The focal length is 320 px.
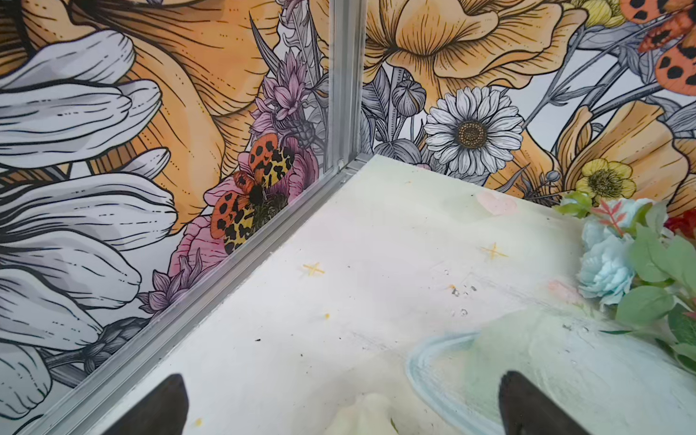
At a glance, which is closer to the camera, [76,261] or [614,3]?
[76,261]

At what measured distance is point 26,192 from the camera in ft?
0.65

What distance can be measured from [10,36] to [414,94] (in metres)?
0.39

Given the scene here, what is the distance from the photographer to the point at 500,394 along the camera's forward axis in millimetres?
100

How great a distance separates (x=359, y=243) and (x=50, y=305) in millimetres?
259

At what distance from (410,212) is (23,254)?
0.34 metres

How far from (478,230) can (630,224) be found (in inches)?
5.29

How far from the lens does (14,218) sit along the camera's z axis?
198 mm

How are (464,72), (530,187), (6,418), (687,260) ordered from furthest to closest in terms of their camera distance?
(530,187), (464,72), (687,260), (6,418)

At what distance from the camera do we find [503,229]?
37.3cm

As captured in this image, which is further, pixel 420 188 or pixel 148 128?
pixel 420 188

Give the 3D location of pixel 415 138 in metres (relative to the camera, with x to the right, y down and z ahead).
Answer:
(0.099, -0.109, 0.468)

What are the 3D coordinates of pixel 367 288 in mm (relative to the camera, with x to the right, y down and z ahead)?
(18, 63, 303)

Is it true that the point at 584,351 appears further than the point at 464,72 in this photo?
No

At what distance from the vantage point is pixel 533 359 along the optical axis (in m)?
0.25

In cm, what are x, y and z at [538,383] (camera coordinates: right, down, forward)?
(14.2, 11.6, 23.9)

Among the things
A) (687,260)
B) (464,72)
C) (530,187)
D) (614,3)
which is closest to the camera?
(687,260)

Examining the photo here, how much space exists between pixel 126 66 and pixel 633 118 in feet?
1.55

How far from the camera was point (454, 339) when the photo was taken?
10.42 inches

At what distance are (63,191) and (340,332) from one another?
22.1cm

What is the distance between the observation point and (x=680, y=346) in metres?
0.24

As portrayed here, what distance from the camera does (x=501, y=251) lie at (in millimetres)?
346

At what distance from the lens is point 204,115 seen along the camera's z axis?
0.29 m
